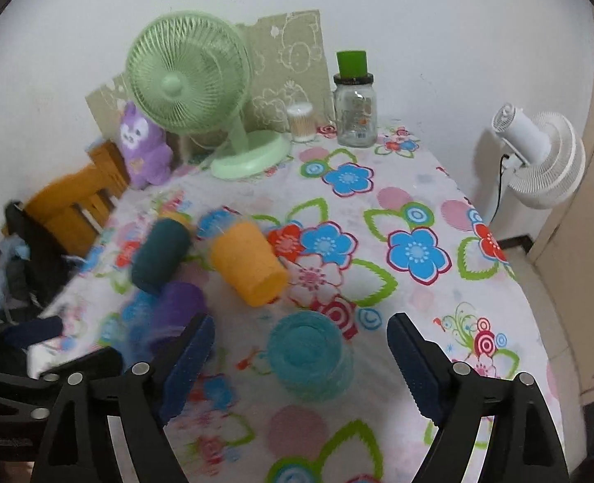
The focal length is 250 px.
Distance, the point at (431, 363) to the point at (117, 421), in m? That's roughly 0.339 metres.
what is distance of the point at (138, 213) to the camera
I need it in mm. Looks like 461 millimetres.
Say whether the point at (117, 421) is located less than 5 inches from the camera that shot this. nope
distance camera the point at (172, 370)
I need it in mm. I'd say 70 millimetres.
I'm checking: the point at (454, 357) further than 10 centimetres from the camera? yep
